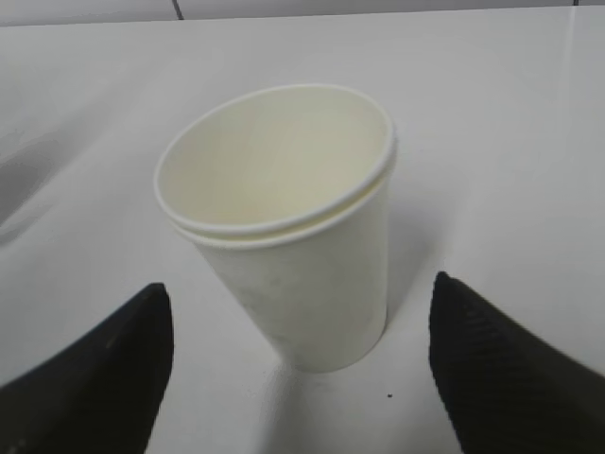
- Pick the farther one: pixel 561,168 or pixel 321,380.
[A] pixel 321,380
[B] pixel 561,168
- [B]
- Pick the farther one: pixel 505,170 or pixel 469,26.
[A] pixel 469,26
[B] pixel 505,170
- [A]
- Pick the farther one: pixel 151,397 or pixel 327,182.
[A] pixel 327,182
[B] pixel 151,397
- [A]
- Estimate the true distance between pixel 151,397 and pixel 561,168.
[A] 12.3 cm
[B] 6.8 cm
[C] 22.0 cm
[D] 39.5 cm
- [C]
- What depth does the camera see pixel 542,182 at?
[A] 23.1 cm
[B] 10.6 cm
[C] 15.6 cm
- [A]
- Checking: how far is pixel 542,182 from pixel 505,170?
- 1.9 cm
